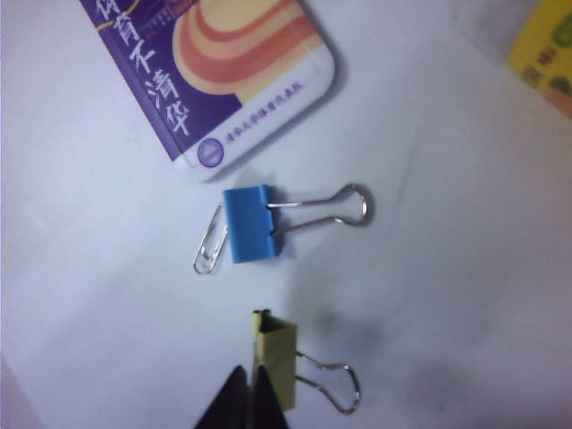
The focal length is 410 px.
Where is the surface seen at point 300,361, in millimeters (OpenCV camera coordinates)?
(3, 51, 141)

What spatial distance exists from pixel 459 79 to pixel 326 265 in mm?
73

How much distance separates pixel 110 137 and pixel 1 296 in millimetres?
91

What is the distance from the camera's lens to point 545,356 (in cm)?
11.9

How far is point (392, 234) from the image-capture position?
132 millimetres

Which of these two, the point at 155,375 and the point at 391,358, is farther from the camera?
the point at 155,375

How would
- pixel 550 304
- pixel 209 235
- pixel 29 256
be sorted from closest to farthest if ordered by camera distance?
pixel 550 304
pixel 209 235
pixel 29 256

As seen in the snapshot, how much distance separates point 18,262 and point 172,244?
78mm

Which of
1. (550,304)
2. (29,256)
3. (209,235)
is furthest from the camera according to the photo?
(29,256)

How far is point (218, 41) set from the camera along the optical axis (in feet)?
0.479

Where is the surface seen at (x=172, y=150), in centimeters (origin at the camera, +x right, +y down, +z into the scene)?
(-4.5, -2.3, 15.2)

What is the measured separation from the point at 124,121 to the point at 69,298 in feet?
0.255

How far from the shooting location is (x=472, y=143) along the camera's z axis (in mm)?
125

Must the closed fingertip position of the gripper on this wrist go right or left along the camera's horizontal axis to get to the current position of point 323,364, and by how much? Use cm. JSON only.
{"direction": "right", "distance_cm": 2.0}

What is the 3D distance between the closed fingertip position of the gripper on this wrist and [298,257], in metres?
0.052

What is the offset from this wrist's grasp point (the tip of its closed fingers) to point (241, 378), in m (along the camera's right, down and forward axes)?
(-0.002, -0.001, -0.007)

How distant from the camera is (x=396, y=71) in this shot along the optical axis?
0.432ft

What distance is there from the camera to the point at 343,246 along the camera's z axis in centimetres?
13.7

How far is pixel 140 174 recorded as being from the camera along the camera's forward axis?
0.526ft

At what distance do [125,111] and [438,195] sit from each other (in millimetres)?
122

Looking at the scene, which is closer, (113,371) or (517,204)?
(517,204)

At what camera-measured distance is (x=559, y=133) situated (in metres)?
0.118

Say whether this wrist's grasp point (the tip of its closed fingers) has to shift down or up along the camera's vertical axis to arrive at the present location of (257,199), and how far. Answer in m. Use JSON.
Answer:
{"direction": "up", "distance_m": 0.042}

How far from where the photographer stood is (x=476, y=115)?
0.410 feet

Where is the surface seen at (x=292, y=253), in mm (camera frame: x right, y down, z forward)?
(1, 14, 142)

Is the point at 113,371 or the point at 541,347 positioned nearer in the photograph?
the point at 541,347
